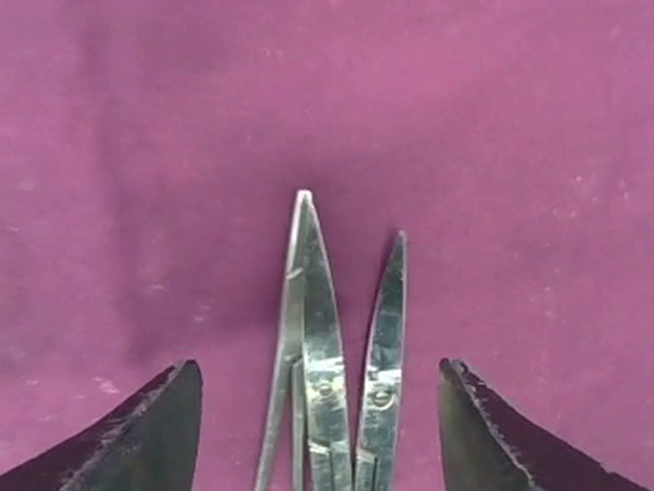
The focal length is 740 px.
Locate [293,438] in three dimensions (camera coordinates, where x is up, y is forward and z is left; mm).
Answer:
(-51, 197, 9)

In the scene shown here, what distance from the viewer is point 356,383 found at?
194 millimetres

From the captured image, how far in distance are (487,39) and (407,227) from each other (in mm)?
47

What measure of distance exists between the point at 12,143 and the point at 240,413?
8.5 centimetres

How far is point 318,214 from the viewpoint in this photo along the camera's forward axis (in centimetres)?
17.5

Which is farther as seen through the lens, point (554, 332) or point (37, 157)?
point (554, 332)

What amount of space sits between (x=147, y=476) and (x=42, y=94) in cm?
8.8

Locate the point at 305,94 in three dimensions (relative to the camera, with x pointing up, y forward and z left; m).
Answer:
(0.033, 0.164, 0.005)

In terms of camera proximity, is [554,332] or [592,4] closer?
[592,4]

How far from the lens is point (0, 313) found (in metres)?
0.172

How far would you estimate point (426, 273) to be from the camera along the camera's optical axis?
18.5cm

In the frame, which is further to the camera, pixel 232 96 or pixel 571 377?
pixel 571 377

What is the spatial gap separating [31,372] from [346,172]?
89 millimetres

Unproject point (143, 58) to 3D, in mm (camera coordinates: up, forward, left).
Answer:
(39, 157, 38)

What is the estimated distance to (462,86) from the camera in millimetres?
169

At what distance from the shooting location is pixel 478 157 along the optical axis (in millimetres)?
175

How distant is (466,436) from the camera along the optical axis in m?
0.114

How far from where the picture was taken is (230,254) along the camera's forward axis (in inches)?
6.90

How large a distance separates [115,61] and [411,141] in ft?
0.220

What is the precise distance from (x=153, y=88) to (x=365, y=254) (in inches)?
2.44

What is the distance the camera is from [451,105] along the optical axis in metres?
0.170
